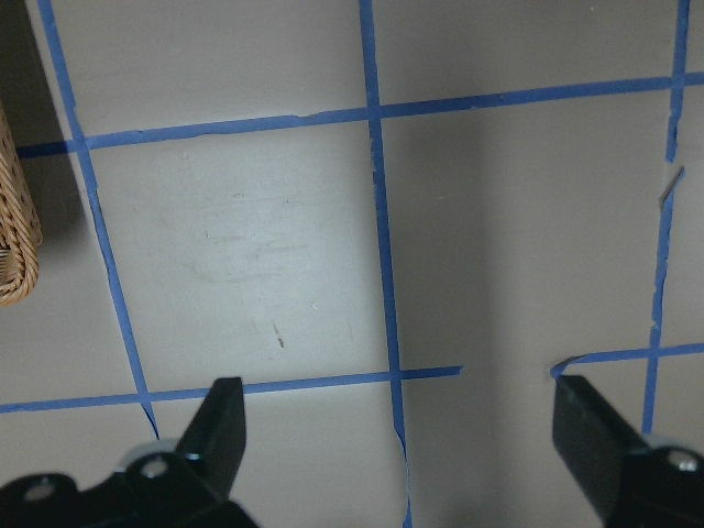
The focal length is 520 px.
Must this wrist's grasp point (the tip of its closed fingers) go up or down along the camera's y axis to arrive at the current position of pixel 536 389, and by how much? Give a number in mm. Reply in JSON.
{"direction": "down", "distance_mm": 82}

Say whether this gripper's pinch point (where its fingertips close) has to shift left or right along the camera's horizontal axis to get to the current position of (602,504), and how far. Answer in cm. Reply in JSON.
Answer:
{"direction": "right", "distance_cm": 4.1}

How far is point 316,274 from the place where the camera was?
45.0 cm

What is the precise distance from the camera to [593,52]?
39.4 cm

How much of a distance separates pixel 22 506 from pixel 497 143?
1.290 feet

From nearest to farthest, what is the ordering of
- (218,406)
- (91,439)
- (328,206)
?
(218,406) < (328,206) < (91,439)

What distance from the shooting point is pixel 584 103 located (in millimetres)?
406

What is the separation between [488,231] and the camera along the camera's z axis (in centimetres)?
43.8

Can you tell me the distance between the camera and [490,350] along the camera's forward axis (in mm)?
474

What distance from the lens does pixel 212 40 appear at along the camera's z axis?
0.391 m

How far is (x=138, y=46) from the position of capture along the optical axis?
0.392 meters

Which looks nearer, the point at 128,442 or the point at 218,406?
the point at 218,406

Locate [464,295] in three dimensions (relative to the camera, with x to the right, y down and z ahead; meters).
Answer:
(0.092, 0.029, 0.457)

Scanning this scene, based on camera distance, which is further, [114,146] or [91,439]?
[91,439]

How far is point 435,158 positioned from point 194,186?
0.654 ft

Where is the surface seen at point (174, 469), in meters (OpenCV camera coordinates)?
(-0.036, 0.040, 0.098)

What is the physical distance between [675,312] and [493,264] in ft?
0.575

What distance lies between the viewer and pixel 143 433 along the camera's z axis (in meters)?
0.502

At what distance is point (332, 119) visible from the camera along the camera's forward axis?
1.342 feet

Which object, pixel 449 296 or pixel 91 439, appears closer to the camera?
pixel 449 296

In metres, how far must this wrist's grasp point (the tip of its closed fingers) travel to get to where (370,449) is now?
0.378

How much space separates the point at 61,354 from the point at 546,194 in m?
0.456

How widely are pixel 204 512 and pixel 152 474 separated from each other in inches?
0.86

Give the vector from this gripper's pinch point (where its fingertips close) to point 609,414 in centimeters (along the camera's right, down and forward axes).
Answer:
(4.6, -0.3, -4.0)

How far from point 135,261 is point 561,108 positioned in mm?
376

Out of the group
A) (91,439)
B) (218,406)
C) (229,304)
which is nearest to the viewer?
(218,406)

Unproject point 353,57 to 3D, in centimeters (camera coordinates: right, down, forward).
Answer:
(-0.6, -15.7, 39.5)
